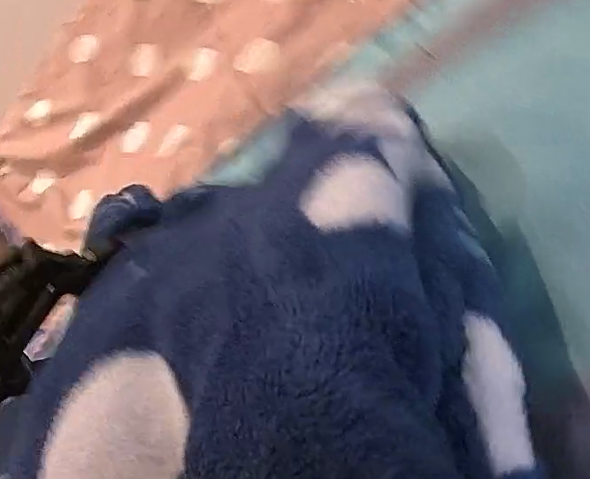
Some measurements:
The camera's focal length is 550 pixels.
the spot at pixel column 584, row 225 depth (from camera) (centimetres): 18
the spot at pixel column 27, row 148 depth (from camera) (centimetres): 125
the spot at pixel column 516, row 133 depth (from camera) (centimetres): 24
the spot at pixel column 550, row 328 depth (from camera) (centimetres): 16
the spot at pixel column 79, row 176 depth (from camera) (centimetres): 118
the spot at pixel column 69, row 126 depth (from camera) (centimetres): 118
